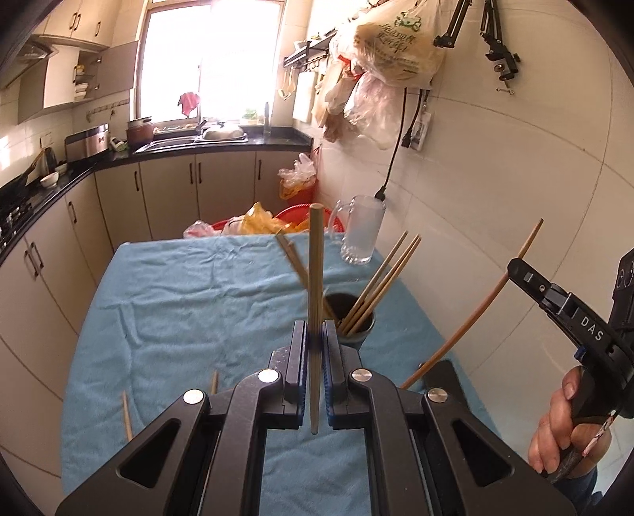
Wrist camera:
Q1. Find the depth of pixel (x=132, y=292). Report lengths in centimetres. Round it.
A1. Approximately 39 centimetres.

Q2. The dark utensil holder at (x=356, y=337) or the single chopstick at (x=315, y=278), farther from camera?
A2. That would be the dark utensil holder.

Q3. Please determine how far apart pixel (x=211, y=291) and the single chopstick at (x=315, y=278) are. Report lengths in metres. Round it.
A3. It comes to 0.40 metres.

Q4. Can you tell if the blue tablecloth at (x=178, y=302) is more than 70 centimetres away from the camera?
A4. no

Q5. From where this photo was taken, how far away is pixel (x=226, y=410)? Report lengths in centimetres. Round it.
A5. It's roughly 6 centimetres from the lens.

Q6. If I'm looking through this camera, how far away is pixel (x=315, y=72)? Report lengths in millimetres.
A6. Estimated at 1142 millimetres.

